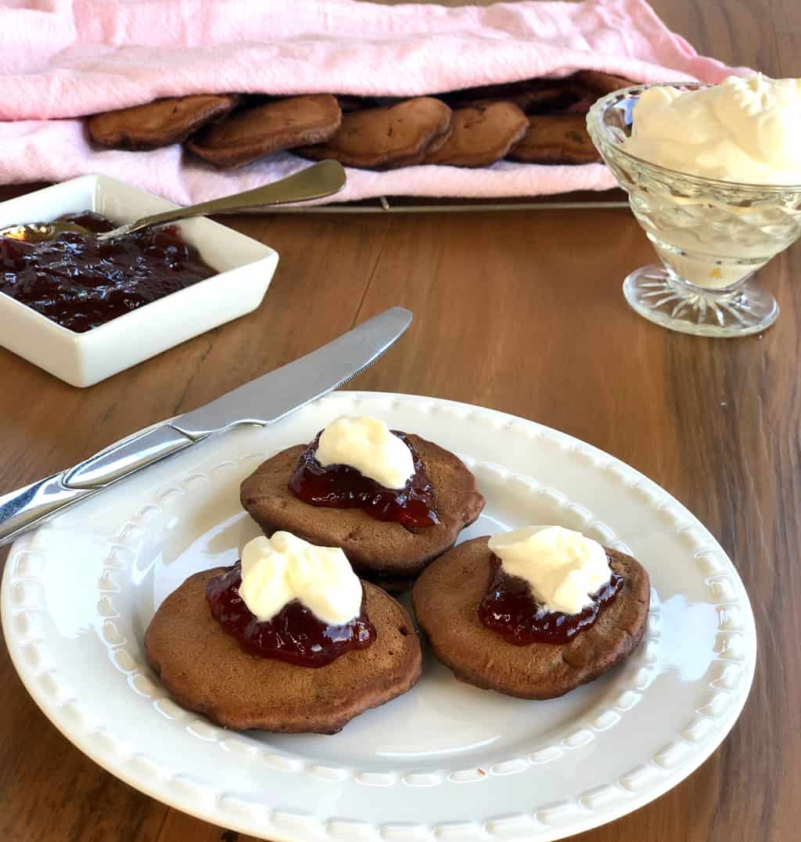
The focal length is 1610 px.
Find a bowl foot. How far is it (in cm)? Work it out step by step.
Position in the image: (700, 305)
Endpoints: (623, 289), (776, 318)
Span in the image = sqrt((776 - 623)^2 + (318 - 289)^2) = 156 px
Real span: about 6.1 cm
Depth = focal length * real span / span in the image = 1610 * 6.1 / 156 = 63.0 cm
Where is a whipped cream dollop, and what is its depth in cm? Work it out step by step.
Position in the image: (299, 578)
Endpoints: (242, 563), (360, 595)
Span in the image = sqrt((360 - 242)^2 + (595 - 563)^2) = 122 px
Real span: about 3.3 cm
Depth = focal length * real span / span in the image = 1610 * 3.3 / 122 = 43.5 cm
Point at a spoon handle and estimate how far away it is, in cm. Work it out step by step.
Position in the image: (255, 198)
Endpoints: (98, 236), (344, 174)
Span in the image = sqrt((344 - 98)^2 + (236 - 174)^2) = 254 px
Real span: about 9.9 cm
Depth = focal length * real span / span in the image = 1610 * 9.9 / 254 = 62.8 cm
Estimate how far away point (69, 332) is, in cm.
53.8
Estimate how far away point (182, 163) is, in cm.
66.1
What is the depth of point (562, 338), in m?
0.605
